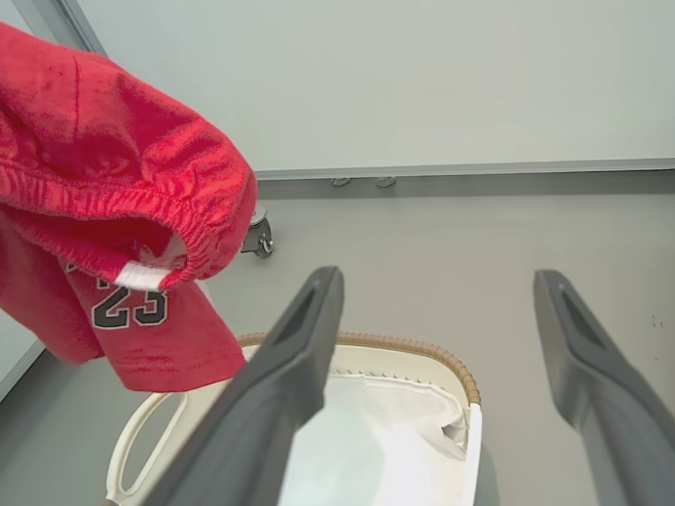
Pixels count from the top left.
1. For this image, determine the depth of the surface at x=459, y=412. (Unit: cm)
I'd estimate 42.2 centimetres.
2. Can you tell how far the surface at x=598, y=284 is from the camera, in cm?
It's about 60.2 centimetres away.
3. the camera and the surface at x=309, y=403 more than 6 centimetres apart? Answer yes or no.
yes
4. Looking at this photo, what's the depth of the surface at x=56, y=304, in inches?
I'd say 10.0 inches.
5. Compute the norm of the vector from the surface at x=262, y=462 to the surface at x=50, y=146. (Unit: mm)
183 millimetres
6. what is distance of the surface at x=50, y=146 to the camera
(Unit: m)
Roughly 0.206 metres from the viewpoint.
